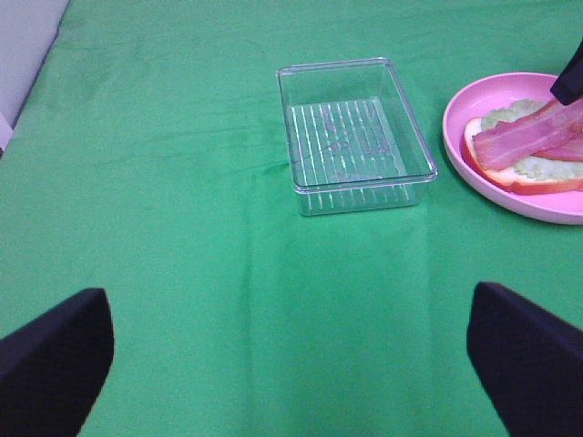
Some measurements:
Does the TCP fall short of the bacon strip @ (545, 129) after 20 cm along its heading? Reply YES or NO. YES
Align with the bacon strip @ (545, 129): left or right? right
